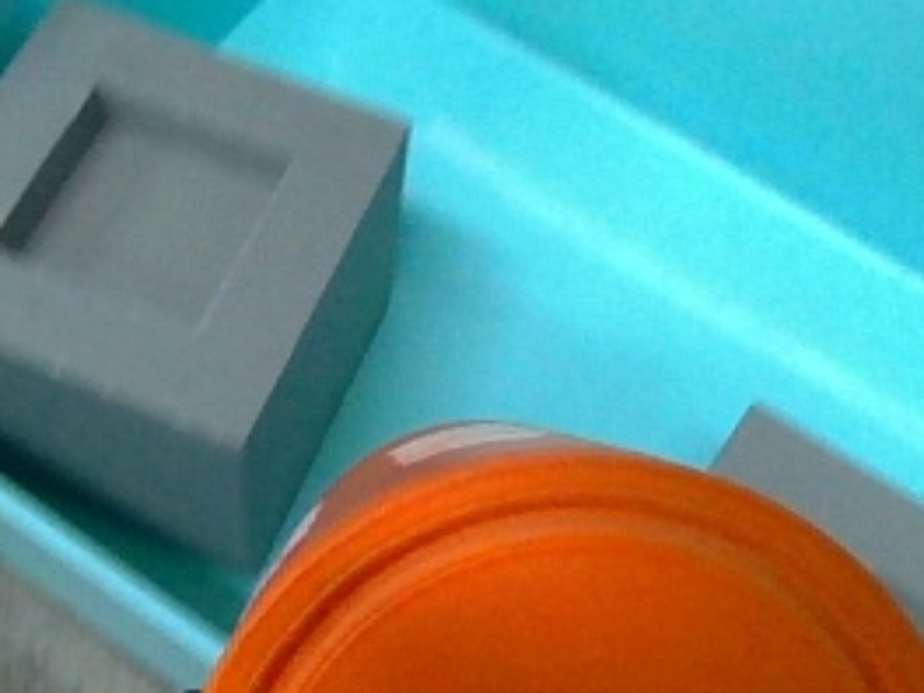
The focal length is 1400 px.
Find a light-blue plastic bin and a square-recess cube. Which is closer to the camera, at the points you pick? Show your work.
Light-blue plastic bin: pixel (754, 141), depth: about 39.5 cm
Square-recess cube: pixel (131, 285), depth: about 29.8 cm
Comparison: 29.8 < 39.5
Closer: square-recess cube
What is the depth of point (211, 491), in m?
0.30
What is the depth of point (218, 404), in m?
0.28
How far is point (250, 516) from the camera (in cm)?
30.8
